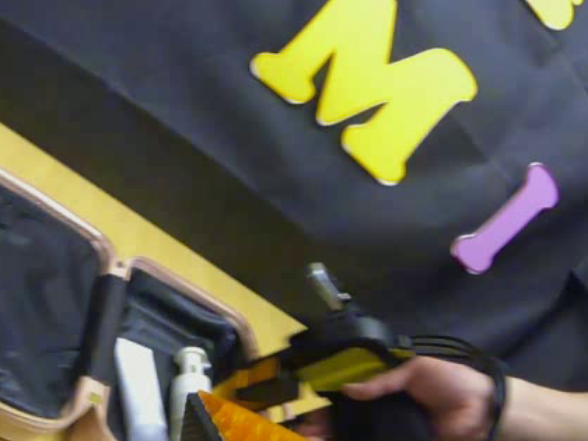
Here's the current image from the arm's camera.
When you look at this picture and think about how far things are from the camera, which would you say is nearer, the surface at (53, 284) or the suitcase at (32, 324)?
Going with the suitcase at (32, 324).
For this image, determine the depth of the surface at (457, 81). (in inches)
About 28.7 inches.
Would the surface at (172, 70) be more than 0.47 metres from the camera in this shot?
Yep.
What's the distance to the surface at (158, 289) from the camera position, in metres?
0.501 metres, roughly.
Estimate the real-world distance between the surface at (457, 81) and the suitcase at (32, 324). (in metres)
They're about 0.763 metres apart.
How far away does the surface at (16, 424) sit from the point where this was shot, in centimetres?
That's 22.6 centimetres.
